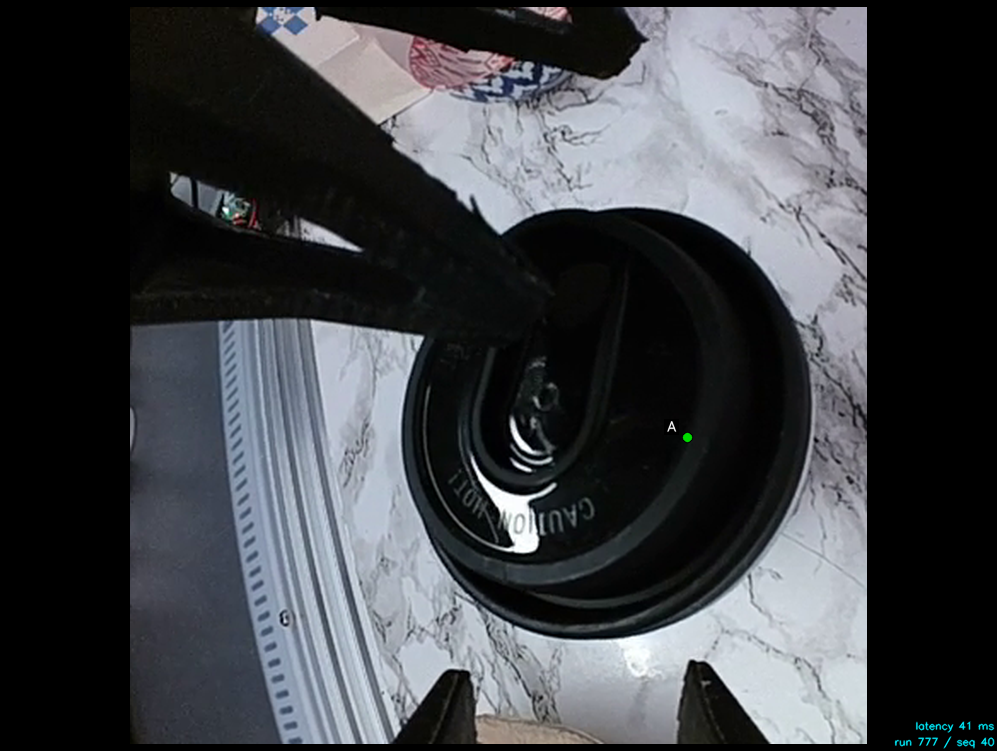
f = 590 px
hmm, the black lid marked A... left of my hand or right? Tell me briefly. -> right
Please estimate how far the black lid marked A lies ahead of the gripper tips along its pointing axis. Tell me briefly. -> About 0.5 in.
